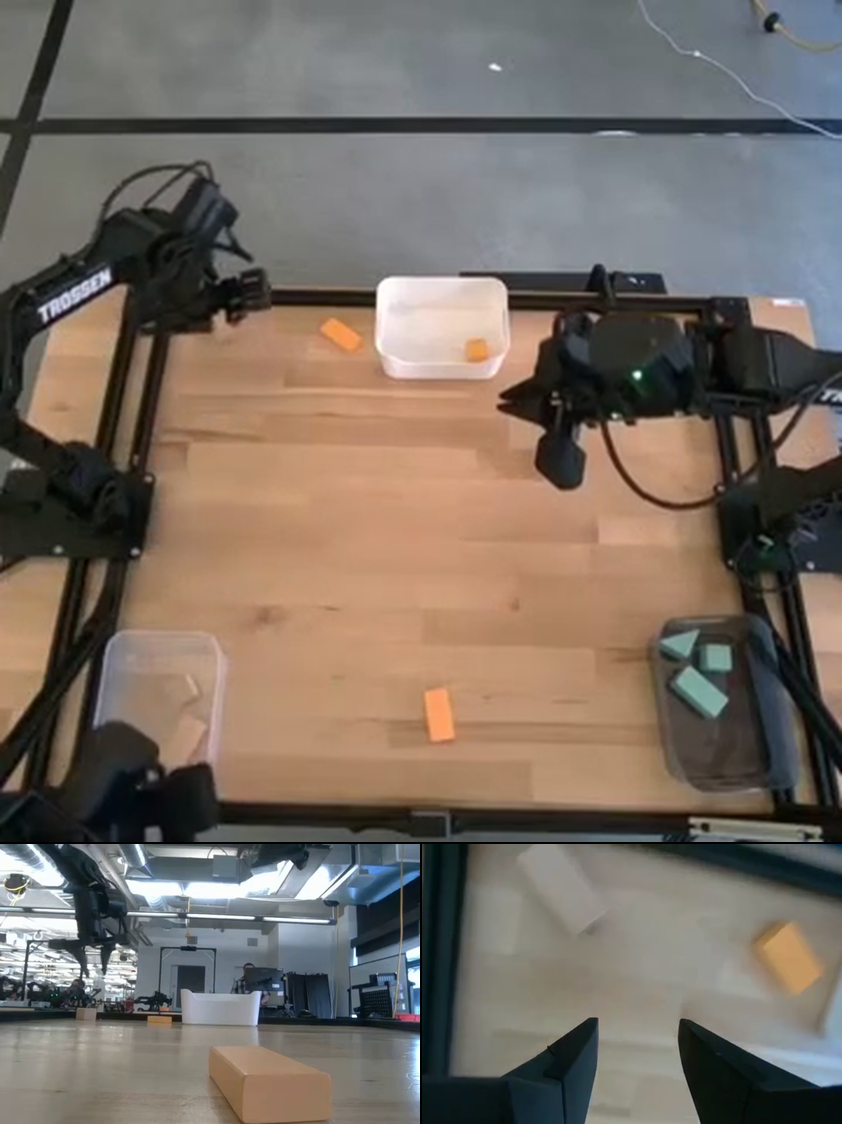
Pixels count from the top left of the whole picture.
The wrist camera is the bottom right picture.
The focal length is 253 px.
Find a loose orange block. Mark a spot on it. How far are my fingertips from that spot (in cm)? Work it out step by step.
Where the fingertips would meet: pixel (636, 1030), depth ≈ 11.0 cm
Loose orange block: pixel (787, 958), depth ≈ 23.0 cm
Ahead = object depth - fingertip depth = 23.0 - 11.0 = 12.0 cm
Right of the fingertips ≈ 15.1 cm
Down from the fingertips ≈ -4.6 cm
Total distance = sqrt(ahead^2 + right^2 + down^2) = sqrt(12.0^2 + 15.1^2 + (-4.6)^2) = 19.8 cm
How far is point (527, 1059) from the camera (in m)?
0.223
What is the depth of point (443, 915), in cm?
17.6
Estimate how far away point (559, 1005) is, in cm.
21.7
